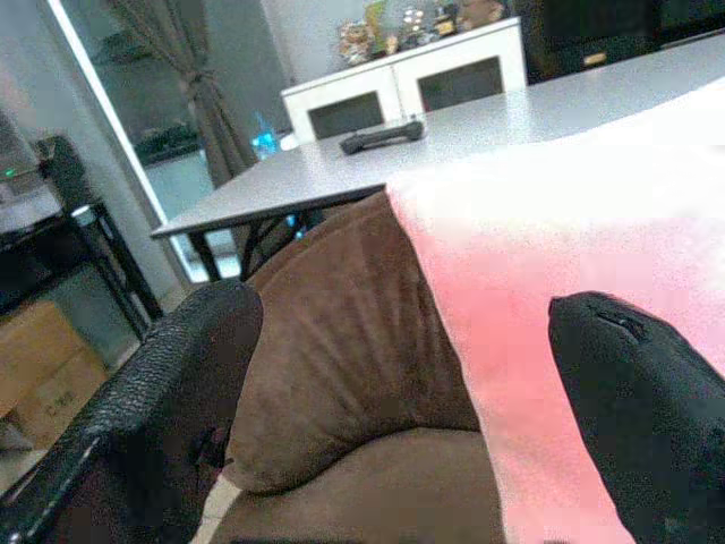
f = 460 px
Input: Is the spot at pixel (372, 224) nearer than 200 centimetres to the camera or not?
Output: yes
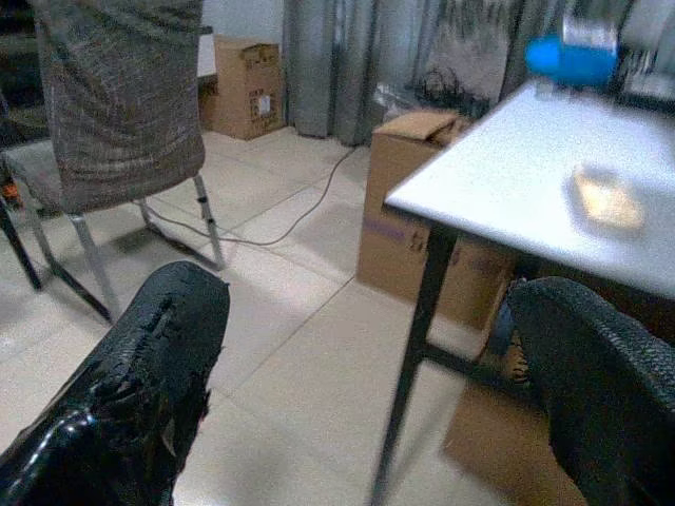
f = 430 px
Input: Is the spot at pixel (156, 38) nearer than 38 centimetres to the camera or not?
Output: no
